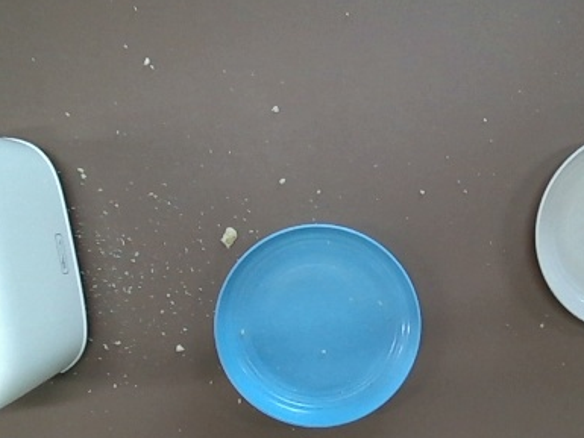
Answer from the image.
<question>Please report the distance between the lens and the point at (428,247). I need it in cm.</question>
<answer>Roughly 57.3 centimeters from the viewpoint.</answer>
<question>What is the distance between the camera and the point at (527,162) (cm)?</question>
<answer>56.7 centimeters, roughly.</answer>
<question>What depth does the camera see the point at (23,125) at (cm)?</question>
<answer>Roughly 58.2 centimeters.</answer>
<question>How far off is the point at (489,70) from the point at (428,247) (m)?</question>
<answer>Approximately 0.180 meters.</answer>
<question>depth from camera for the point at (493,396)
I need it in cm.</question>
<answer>I'd estimate 57.5 centimeters.</answer>
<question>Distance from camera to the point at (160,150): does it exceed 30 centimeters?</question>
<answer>Yes.</answer>
